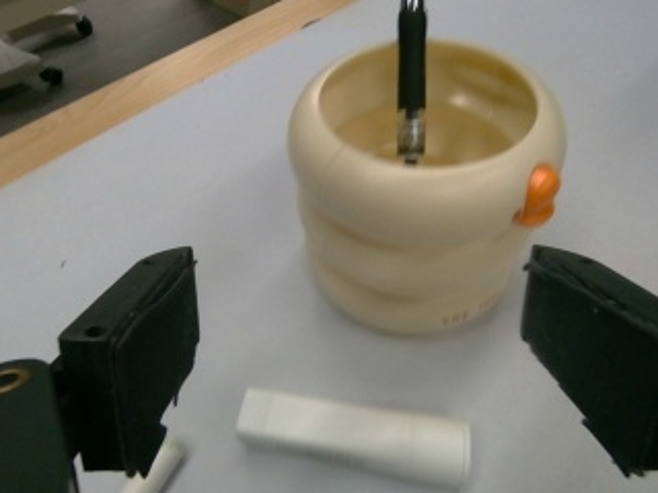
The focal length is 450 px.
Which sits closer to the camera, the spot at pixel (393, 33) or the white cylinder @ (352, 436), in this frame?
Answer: the white cylinder @ (352, 436)
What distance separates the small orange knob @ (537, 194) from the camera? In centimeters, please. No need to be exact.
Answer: about 14 cm
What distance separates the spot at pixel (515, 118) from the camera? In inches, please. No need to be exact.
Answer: about 7 in
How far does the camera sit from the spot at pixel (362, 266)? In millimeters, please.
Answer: about 173 mm
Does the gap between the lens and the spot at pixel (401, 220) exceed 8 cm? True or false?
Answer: true
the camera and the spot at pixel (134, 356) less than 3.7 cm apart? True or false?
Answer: false
